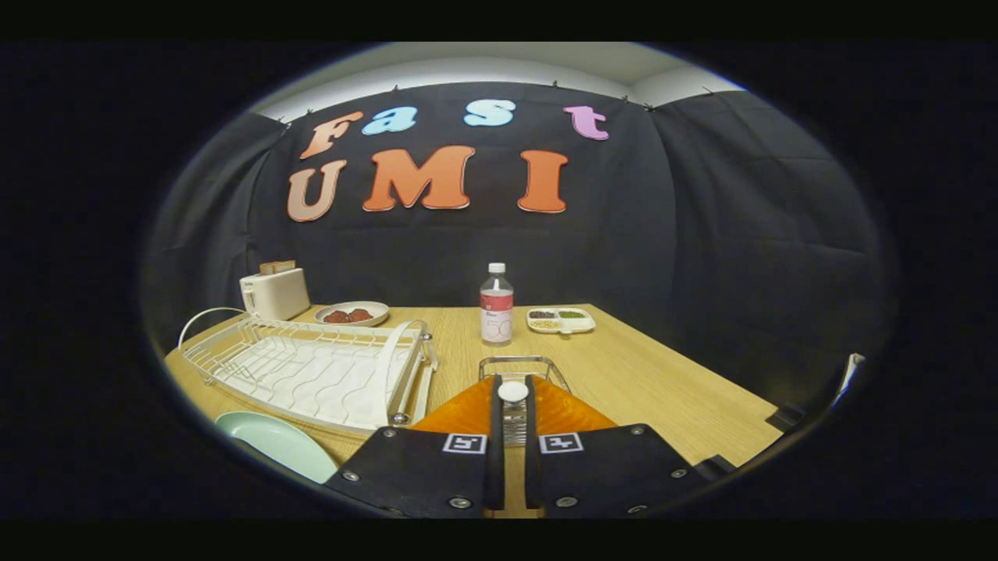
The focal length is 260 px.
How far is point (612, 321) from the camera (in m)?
0.606
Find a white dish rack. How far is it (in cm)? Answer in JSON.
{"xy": [330, 372], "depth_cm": 30.7}
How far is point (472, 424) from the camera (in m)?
0.089
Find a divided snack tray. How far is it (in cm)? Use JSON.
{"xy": [556, 324], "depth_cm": 55.5}
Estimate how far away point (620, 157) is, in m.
0.707
